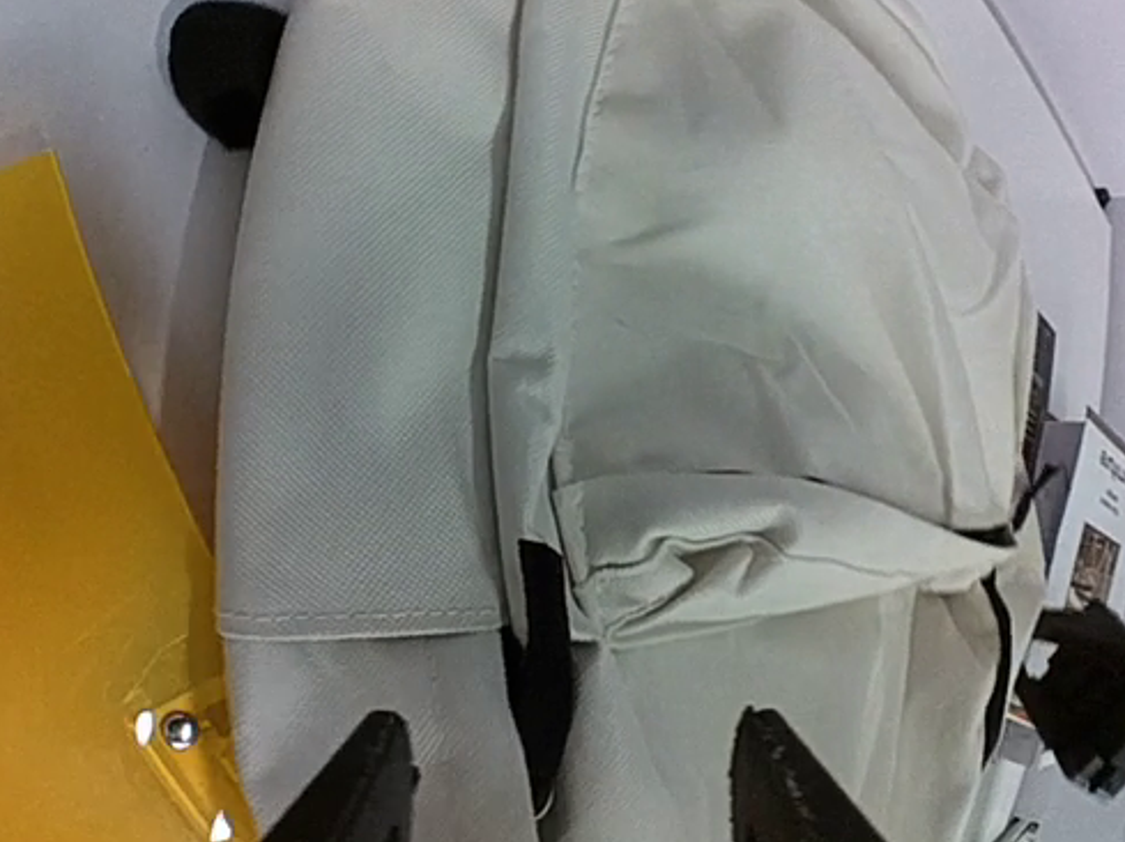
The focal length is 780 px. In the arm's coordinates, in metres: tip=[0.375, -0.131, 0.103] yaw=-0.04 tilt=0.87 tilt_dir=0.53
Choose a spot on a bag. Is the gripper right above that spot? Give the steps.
Bag: pixel (741, 268)
Spot straight below the gripper: (372, 626)
Offset right in the picture ≈ 0.110 m
Offset up in the picture ≈ 0.069 m
Picture right, in the arm's axes = (cos(yaw), sin(yaw)) = (cos(-0.04), sin(-0.04)) = (0.999, -0.040)
Picture up, in the arm's axes = (-sin(yaw), cos(yaw)) = (0.040, 0.999)
Move = offset right * picture right + offset up * picture up = 0.110 * (0.999, -0.040) + 0.069 * (0.040, 0.999) = (0.113, 0.065) m
Goal = tip + move = (0.375, -0.131) + (0.113, 0.065) = (0.488, -0.066) m
Length of the move = sqrt(0.113^2 + 0.065^2) = 0.130 m
Lined up (within 0.02 m)? 0.130 >= 0.02, so no
